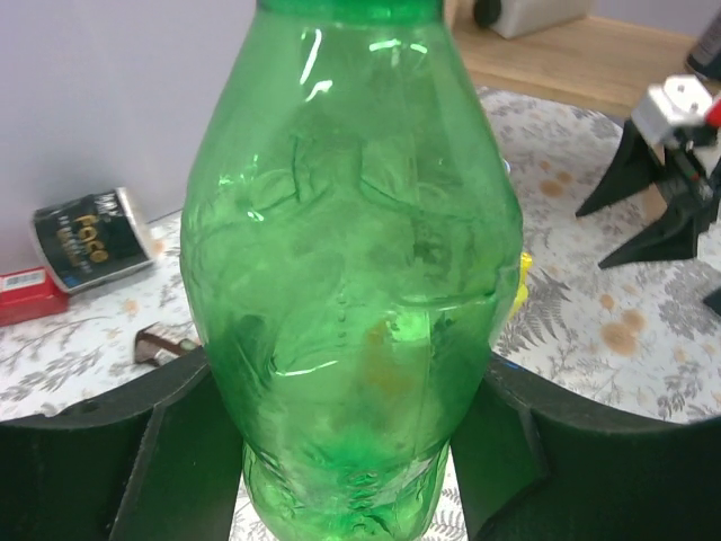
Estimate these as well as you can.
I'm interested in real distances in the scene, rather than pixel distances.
**What is the Euclidean distance between the point at (337,106) and the point at (536,154)?**
31.0 in or so.

**Tell me which of the point at (80,238) and the point at (337,106) sits nearer to the lens.**
The closer one is the point at (337,106).

**what is distance of the point at (412,19) to the camera**
I'd estimate 2.3 in.

**Is the point at (326,287) more than 2 in from where the picture was taken? Answer yes or no.**
yes

**Which of the two, the point at (83,443) or the point at (668,58), is further from the camera?**
The point at (668,58) is further.

**Tell me the distance between the camera and the point at (536,154).**
Roughly 29.8 in.

